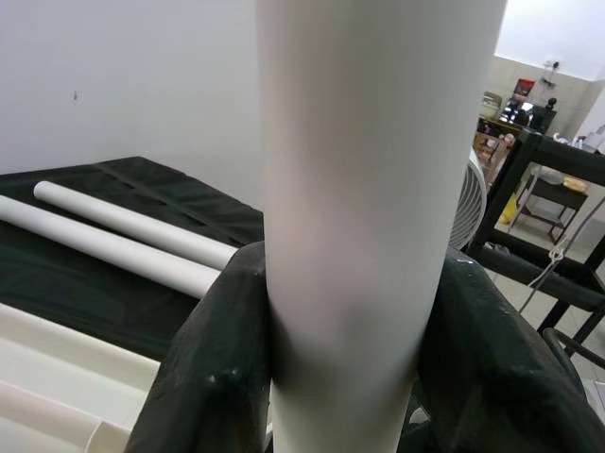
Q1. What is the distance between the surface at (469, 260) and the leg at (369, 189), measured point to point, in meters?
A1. Around 0.032m

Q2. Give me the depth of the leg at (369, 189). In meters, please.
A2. Around 0.054m

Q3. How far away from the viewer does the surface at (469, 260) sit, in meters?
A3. Around 0.073m

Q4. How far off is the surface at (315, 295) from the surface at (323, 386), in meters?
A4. Around 0.019m

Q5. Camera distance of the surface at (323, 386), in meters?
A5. Around 0.068m

